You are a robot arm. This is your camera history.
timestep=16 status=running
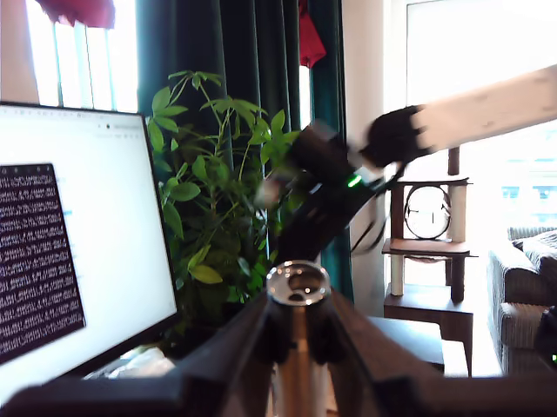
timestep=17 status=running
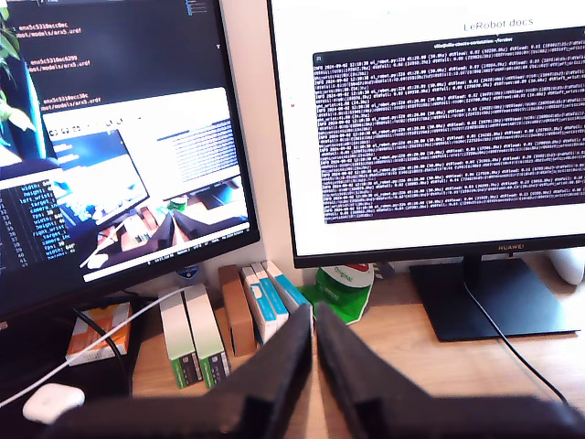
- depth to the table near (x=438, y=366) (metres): 0.51
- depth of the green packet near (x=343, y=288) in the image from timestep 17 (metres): 0.63
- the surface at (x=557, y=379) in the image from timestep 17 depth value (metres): 0.47
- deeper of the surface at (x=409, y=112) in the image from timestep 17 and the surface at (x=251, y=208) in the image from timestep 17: surface at (x=251, y=208) in the image from timestep 17
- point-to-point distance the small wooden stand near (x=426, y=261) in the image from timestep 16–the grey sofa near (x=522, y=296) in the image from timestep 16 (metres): 0.59
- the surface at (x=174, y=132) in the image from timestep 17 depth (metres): 0.49
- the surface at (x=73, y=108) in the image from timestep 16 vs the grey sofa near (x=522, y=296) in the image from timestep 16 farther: grey sofa near (x=522, y=296) in the image from timestep 16
